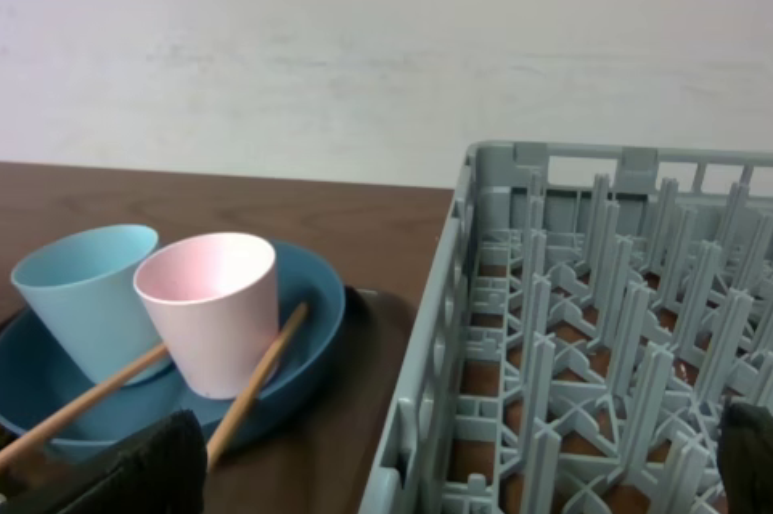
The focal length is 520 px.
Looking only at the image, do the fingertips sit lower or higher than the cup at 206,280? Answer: lower
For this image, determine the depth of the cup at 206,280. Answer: 32.3 cm
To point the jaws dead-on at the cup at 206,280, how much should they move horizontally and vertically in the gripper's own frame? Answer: 15.3 cm to the left, then 7.3 cm down
